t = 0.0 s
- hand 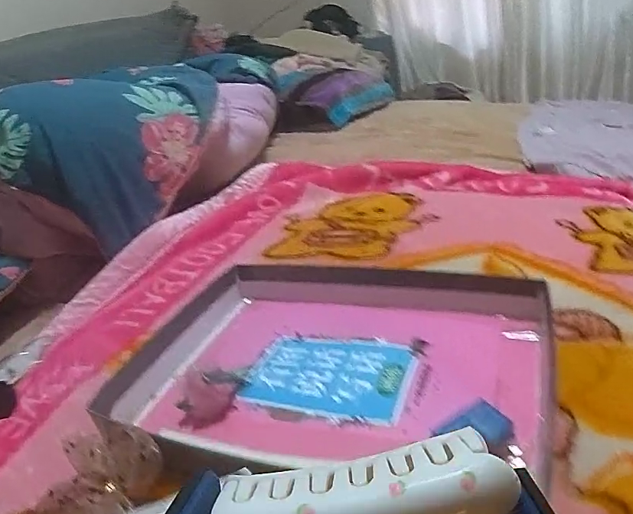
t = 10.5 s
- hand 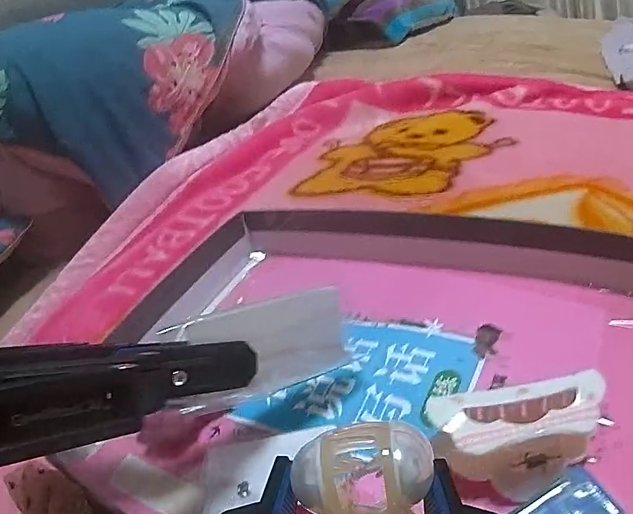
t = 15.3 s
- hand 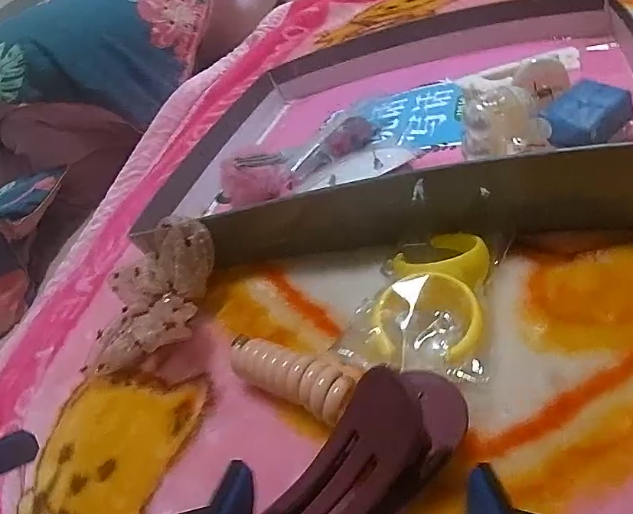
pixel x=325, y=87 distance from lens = 40.9cm
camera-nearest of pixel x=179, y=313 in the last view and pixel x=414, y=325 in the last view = Pixel x=414, y=325 in the last view
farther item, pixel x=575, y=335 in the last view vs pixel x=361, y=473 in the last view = Pixel x=575, y=335 in the last view
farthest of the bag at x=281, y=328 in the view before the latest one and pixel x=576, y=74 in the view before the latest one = Pixel x=576, y=74 in the view before the latest one
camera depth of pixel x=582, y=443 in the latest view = 10.7cm
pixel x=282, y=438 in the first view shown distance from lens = 29.3cm
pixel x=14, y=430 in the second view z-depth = 8.6cm
